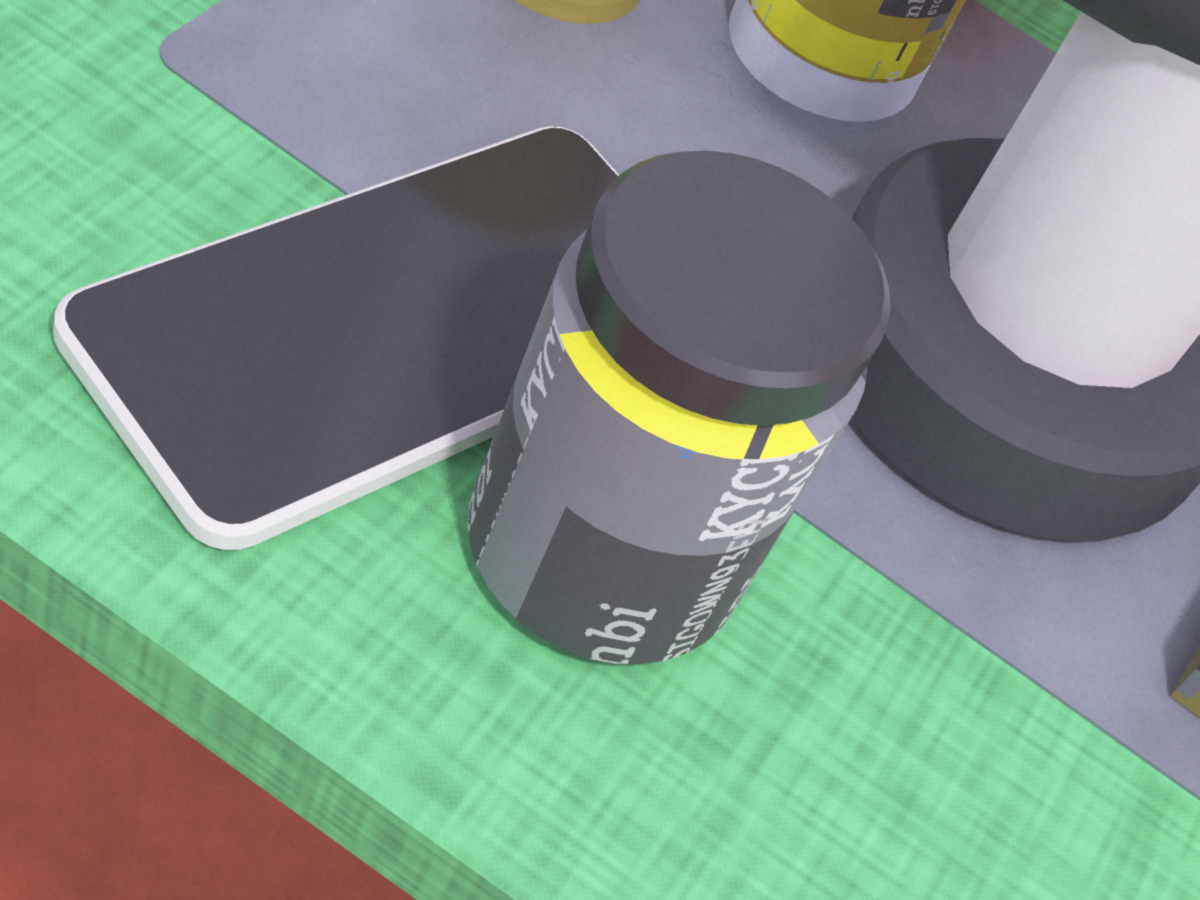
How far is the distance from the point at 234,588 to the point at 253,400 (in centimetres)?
4.4

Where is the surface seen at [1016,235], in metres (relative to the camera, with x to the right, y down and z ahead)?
(0.095, -0.049, 0.445)

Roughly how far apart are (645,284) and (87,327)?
0.141m

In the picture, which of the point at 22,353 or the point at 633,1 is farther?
the point at 633,1

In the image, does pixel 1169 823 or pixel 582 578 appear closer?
pixel 582 578

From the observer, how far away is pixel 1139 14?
0.386 meters

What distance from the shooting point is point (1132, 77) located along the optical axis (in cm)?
40.3

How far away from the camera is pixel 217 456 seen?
412mm

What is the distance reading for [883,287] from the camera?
0.365 m

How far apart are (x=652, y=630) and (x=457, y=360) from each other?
84 millimetres

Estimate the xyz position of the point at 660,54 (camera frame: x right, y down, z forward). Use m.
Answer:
(0.017, -0.111, 0.545)

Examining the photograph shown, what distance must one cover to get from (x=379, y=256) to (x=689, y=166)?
0.112m

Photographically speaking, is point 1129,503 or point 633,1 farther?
point 633,1

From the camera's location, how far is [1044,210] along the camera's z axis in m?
0.434

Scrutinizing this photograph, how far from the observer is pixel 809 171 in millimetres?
533

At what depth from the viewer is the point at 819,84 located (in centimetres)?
54.0

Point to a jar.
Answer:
[674, 404]

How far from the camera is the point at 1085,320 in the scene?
444 millimetres
